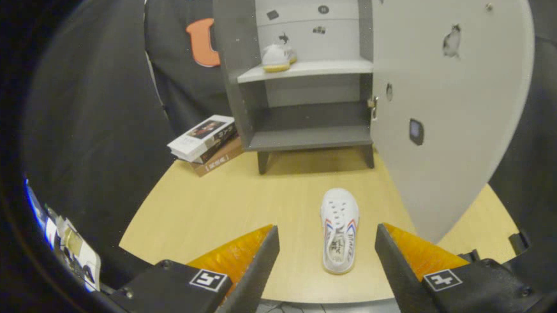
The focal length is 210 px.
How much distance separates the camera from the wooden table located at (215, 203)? Approx. 0.542 meters
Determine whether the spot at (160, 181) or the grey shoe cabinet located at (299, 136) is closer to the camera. The grey shoe cabinet located at (299, 136)
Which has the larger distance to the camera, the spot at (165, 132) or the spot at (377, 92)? The spot at (165, 132)
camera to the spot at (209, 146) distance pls Approx. 0.665 meters
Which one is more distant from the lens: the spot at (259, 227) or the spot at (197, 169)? The spot at (197, 169)
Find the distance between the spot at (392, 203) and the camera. Approx. 0.445 meters
